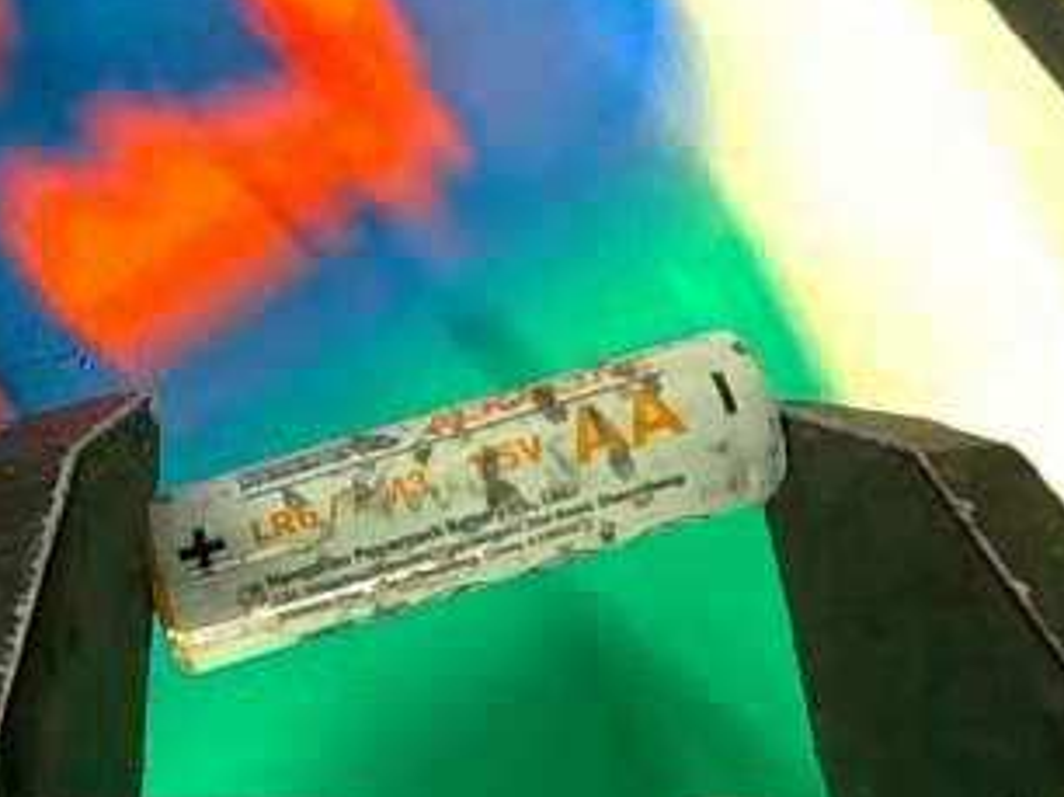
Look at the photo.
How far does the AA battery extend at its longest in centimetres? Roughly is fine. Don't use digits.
Five centimetres

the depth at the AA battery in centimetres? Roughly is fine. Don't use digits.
Ten centimetres

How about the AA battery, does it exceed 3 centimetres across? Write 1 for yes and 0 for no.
0

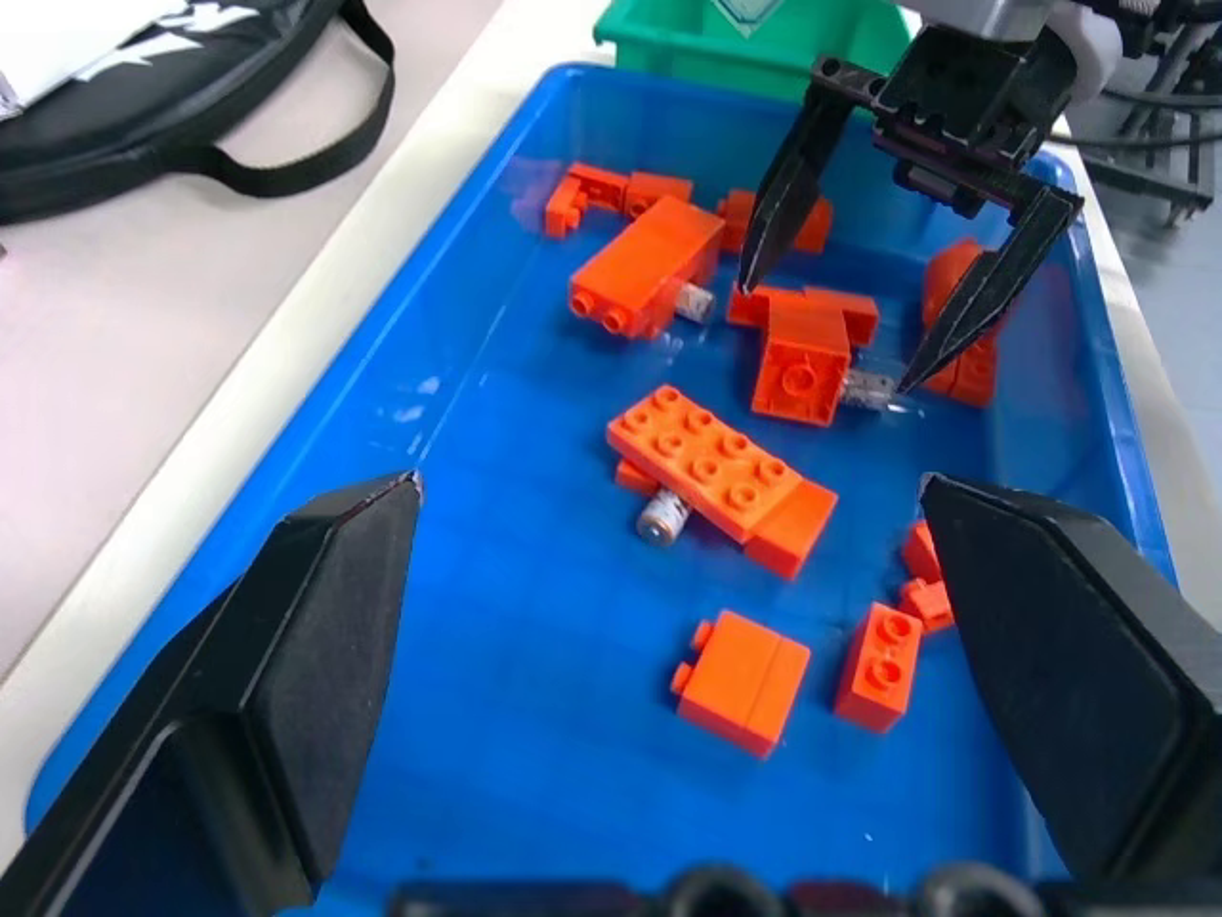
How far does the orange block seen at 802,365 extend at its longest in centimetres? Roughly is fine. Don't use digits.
Four centimetres

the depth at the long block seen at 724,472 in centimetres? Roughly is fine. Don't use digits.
Twenty-four centimetres

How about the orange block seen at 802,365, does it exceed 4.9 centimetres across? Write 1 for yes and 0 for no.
0

